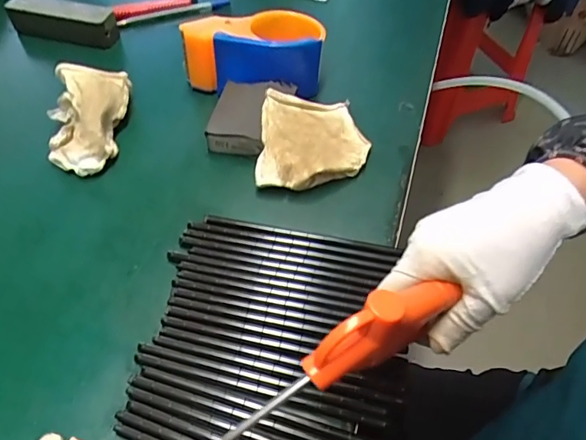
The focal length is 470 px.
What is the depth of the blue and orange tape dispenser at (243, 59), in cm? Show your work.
Edge pixels: (179, 28), (326, 37)
Real size ≈ 14.8 cm
Size in pixels = √((326 - 179)² + (37 - 28)²) = 147 px
Distance = focal length · real size / size in pixels = 470 · 14.8 / 147 = 47.3 cm
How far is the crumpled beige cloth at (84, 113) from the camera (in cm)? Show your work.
Edge pixels: (84, 66), (84, 177)
Real size ≈ 10.3 cm
Size in pixels = 177 - 66 = 111 px
Distance = focal length · real size / size in pixels = 470 · 10.3 / 111 = 43.6 cm
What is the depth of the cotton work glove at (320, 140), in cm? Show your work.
Edge pixels: (261, 142), (370, 142)
Real size ≈ 9.7 cm
Size in pixels = 370 - 261 = 109 px
Distance = focal length · real size / size in pixels = 470 · 9.7 / 109 = 41.8 cm
